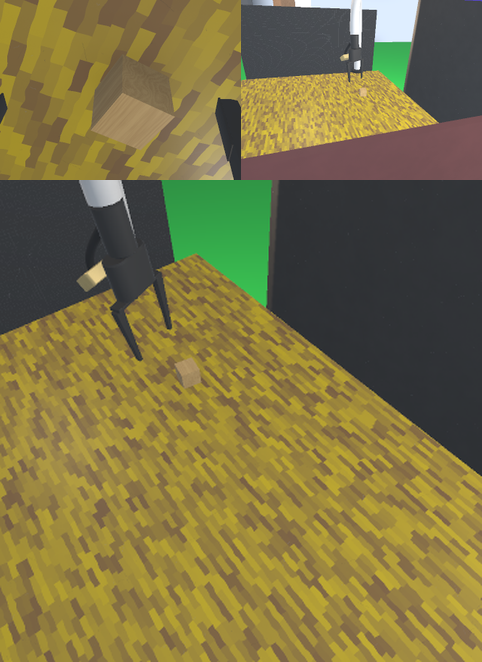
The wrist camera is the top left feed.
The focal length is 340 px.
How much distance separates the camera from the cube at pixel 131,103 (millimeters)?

187 mm

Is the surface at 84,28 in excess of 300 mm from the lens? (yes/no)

No

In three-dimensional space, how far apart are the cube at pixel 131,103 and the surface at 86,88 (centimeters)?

5.1 cm

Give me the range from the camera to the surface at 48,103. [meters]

0.238 m

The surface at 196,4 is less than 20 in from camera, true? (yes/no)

Yes

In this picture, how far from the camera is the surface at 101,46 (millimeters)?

205 mm

